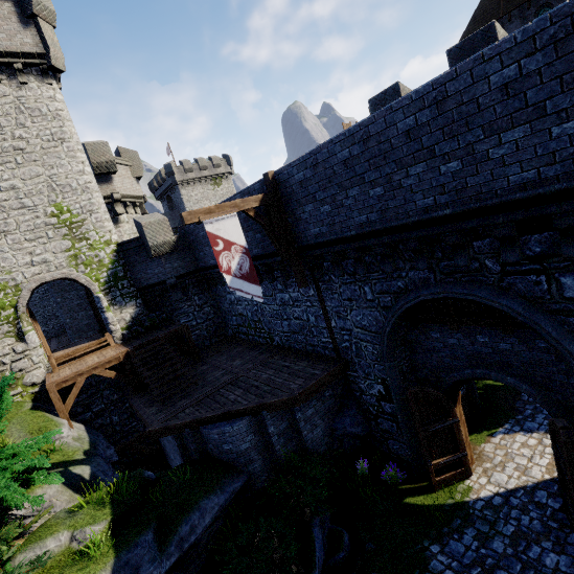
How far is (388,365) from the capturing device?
1028 cm

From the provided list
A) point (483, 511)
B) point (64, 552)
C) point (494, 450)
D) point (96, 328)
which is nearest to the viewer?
point (64, 552)

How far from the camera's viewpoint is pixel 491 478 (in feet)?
33.9

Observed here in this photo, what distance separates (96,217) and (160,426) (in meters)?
11.4

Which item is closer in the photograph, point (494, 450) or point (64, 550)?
point (64, 550)

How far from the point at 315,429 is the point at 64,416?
10375 millimetres

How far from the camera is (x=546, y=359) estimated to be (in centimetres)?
782

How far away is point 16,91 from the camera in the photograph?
51.2ft

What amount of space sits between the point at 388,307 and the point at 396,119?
503 cm

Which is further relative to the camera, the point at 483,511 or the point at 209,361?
the point at 209,361

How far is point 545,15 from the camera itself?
4806mm

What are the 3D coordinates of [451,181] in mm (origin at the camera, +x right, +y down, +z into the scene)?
(3334, -2140, 6669)

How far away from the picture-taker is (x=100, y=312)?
17259 mm

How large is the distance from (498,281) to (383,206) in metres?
3.04

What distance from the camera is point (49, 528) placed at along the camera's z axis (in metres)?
8.66

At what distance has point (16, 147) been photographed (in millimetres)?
15545

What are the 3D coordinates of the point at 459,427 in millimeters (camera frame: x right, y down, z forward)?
(5311, 4293, 10259)

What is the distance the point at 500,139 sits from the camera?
18.9ft

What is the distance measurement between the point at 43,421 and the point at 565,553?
1691cm

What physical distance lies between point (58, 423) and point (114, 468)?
3175 mm

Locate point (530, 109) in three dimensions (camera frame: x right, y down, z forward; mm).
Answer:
(3967, -2890, 5304)

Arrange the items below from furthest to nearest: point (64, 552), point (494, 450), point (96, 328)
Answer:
point (96, 328)
point (494, 450)
point (64, 552)

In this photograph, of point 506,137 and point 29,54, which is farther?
point 29,54
